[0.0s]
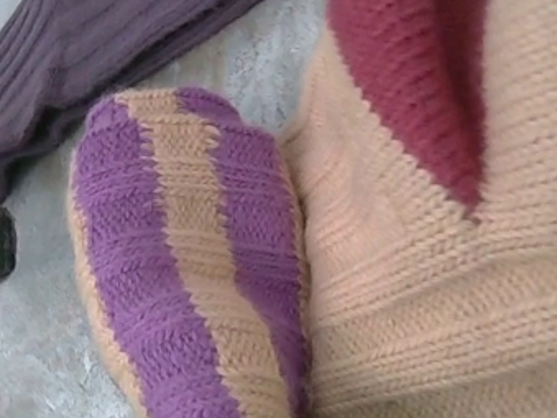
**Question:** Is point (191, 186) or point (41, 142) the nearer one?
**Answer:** Point (191, 186).

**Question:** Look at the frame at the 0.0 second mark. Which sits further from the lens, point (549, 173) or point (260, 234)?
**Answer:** Point (260, 234).

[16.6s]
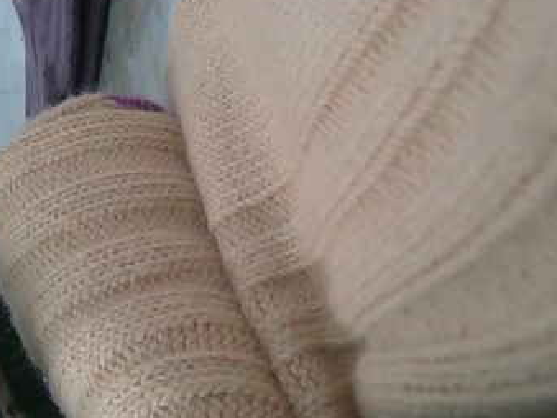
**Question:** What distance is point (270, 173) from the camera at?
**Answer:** 8.7cm.

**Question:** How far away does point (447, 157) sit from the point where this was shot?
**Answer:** 6.1cm.

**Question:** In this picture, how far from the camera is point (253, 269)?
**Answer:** 8.6cm.

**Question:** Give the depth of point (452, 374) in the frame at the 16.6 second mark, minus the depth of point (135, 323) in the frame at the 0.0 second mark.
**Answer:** -2.3cm.

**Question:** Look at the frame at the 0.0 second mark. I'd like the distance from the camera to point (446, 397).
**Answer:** 8.1cm.

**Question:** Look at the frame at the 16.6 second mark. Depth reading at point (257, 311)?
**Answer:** 8.4cm.

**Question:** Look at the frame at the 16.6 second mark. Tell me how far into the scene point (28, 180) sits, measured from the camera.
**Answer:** 9.3cm.

